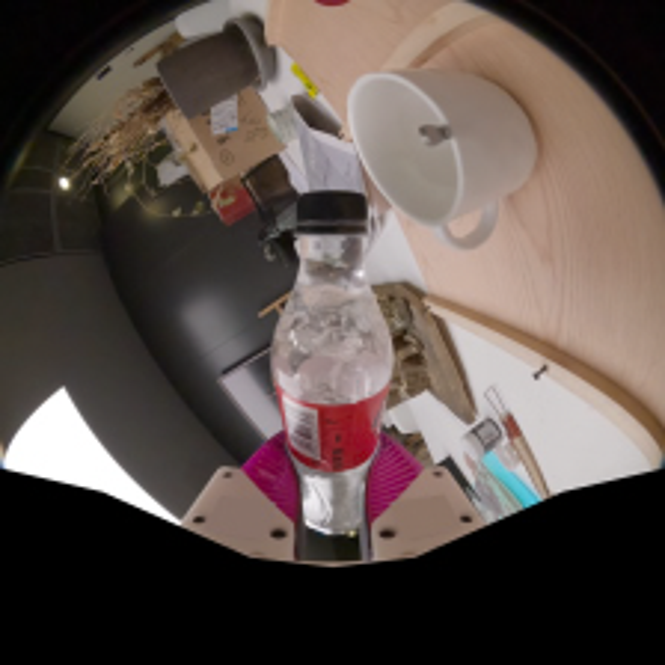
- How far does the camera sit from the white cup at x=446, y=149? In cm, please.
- The camera is 12.6 cm from the white cup at x=446, y=149.
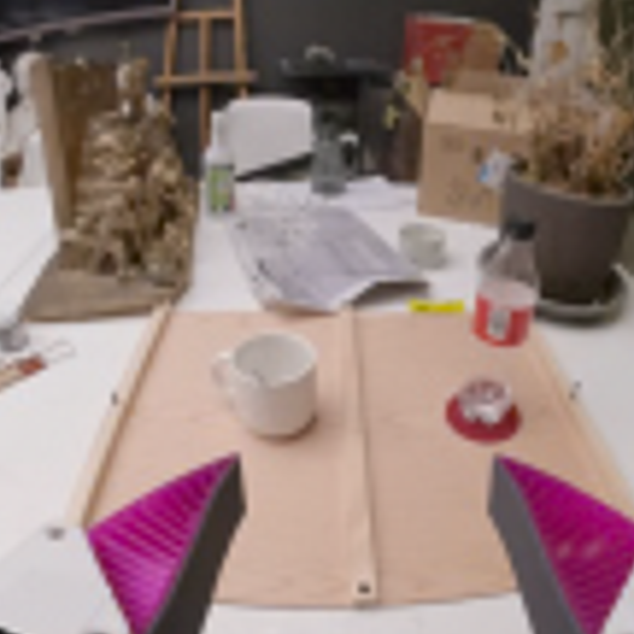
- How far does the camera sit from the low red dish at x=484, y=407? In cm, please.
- The camera is 54.3 cm from the low red dish at x=484, y=407.
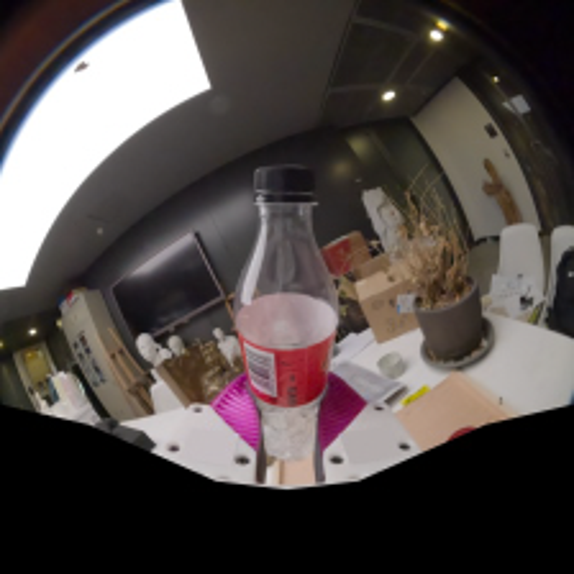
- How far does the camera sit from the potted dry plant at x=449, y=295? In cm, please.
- The camera is 48.7 cm from the potted dry plant at x=449, y=295.
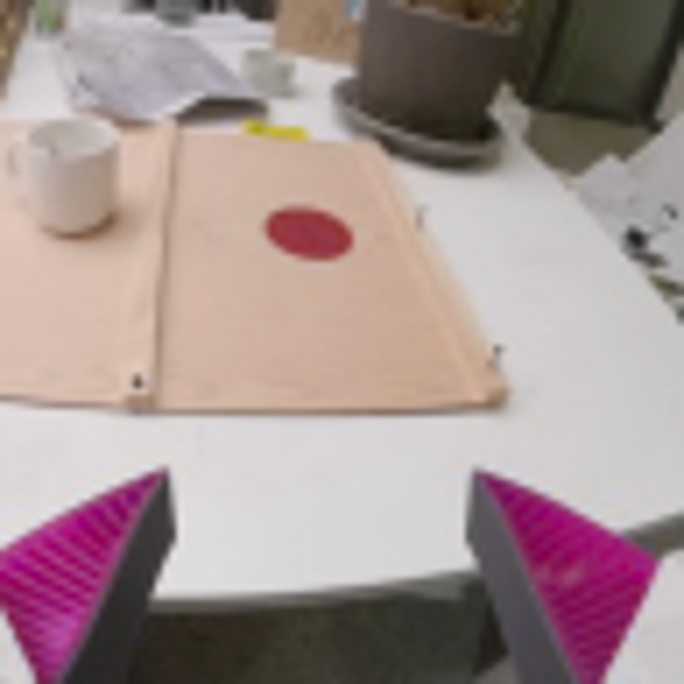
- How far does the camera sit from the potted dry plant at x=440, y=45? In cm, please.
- The camera is 71.0 cm from the potted dry plant at x=440, y=45.
